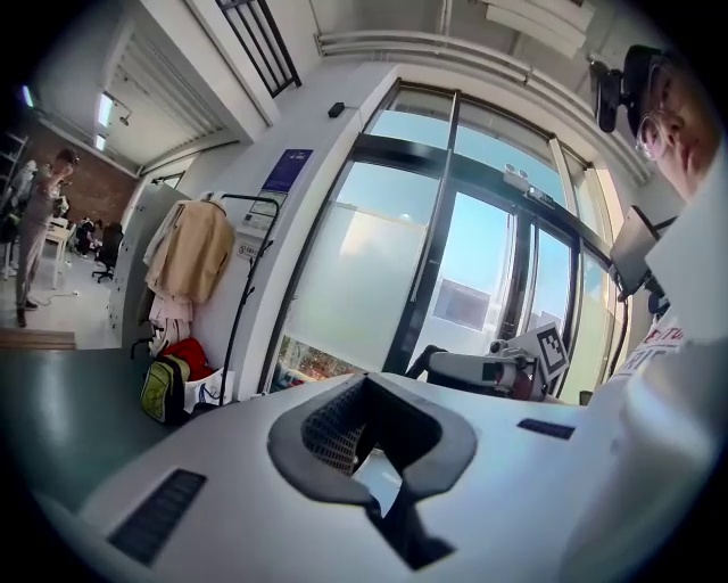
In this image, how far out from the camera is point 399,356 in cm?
124.3

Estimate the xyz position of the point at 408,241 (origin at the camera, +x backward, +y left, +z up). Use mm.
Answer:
(-1407, -378, 415)

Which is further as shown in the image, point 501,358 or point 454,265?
point 454,265

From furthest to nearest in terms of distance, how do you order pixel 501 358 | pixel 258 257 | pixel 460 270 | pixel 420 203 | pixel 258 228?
pixel 420 203 > pixel 460 270 > pixel 258 228 > pixel 258 257 > pixel 501 358

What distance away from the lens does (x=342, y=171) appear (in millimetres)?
1446

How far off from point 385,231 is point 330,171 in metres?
0.73

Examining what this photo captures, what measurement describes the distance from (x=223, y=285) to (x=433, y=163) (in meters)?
2.18

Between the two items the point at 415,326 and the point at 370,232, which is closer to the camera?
the point at 415,326

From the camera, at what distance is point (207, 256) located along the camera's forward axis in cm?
102.1

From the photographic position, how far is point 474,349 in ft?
3.91

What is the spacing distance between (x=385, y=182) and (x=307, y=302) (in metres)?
1.34

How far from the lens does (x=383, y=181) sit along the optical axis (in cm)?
151.4

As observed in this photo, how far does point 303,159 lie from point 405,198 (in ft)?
3.17

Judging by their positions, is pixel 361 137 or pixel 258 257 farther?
pixel 361 137

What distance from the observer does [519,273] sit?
3.931 feet

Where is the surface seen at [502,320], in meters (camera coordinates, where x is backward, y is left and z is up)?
(-1.179, -1.128, -0.245)

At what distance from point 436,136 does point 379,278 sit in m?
1.70

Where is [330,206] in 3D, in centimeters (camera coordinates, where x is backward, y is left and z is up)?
(-148.2, 31.4, 77.8)

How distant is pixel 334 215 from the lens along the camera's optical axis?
1.50m

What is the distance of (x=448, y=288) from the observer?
1.27 metres

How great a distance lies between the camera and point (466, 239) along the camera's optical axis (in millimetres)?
1310

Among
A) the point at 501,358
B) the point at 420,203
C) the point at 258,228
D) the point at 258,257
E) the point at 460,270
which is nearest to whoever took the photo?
the point at 501,358

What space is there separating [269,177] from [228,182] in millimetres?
583
